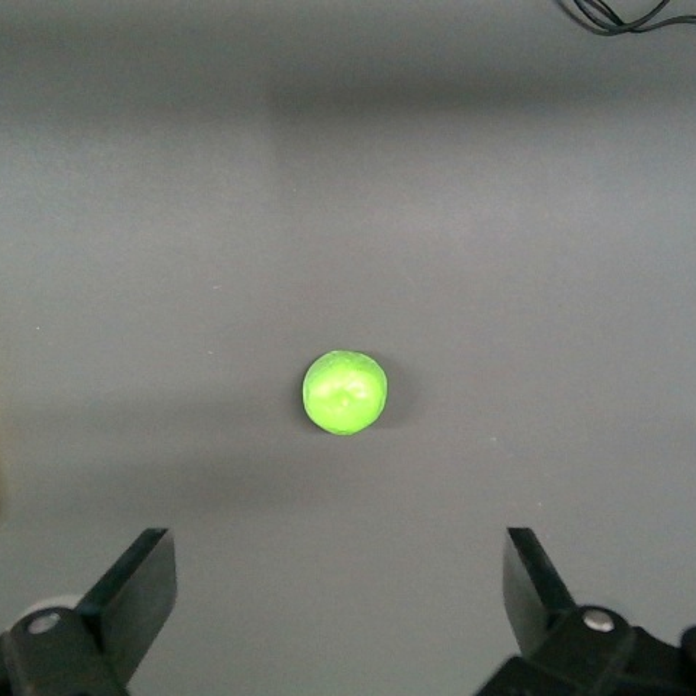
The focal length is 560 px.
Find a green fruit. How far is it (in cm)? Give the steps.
Position in the image: (342, 384)
Edge pixels: (303, 392), (386, 392)
Size in pixels = 386 - 303 = 83 px
Real size ~ 7.3 cm
Distance from the camera = focal length * real size / size in pixels = 560 * 7.3 / 83 = 49.3 cm
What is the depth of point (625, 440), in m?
0.572
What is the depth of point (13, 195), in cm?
51.5
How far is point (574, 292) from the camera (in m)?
0.545
